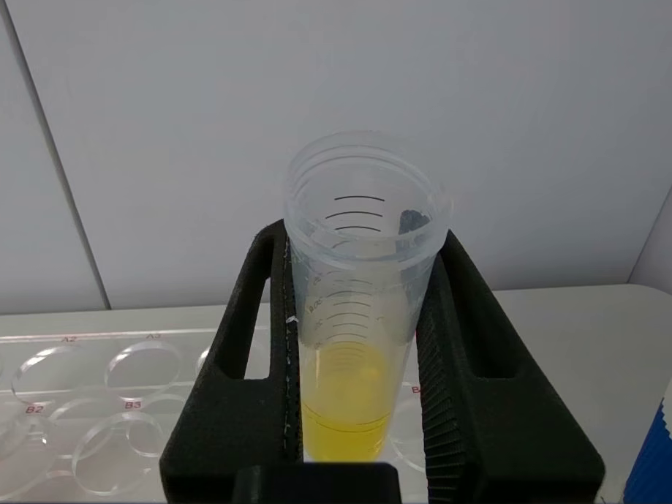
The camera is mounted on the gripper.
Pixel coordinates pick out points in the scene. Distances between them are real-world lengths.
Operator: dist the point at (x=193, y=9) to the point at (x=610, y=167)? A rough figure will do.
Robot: 11 inches.
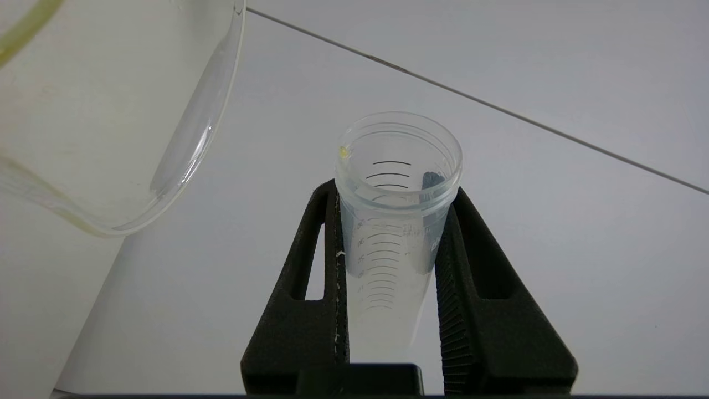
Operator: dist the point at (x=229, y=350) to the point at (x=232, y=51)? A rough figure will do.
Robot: 12 inches.
